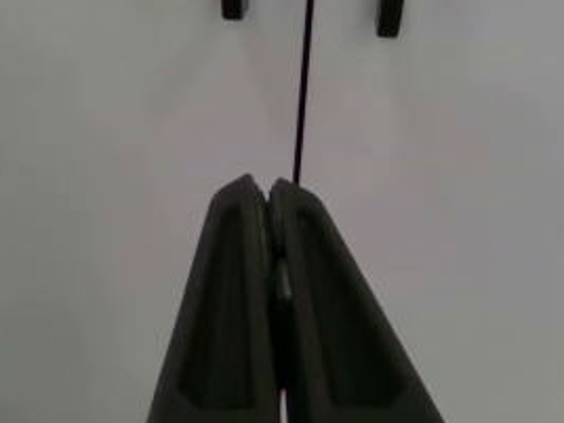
Question: I want the one farther from the camera, the spot at pixel column 499, row 344 or the spot at pixel column 289, row 121.
Answer: The spot at pixel column 499, row 344

Question: Tell me how far into the scene the spot at pixel column 17, row 304 sits, measured from the camera.
Answer: Roughly 546 mm

Question: Based on this photo, what's the distance between the spot at pixel column 527, row 171 and the spot at pixel column 70, row 371?
Answer: Roughly 411 mm

Question: Ranking the spot at pixel column 70, row 371 and the spot at pixel column 487, row 306 by distance from the camera, which comes out farther?
Answer: The spot at pixel column 70, row 371

Question: Is the gap between the camera and the spot at pixel column 527, row 171 smaller than 700 mm? (yes/no)
Answer: Yes

Question: Where along the depth axis is the spot at pixel column 560, row 287, counting from the camera?
Answer: Roughly 471 mm

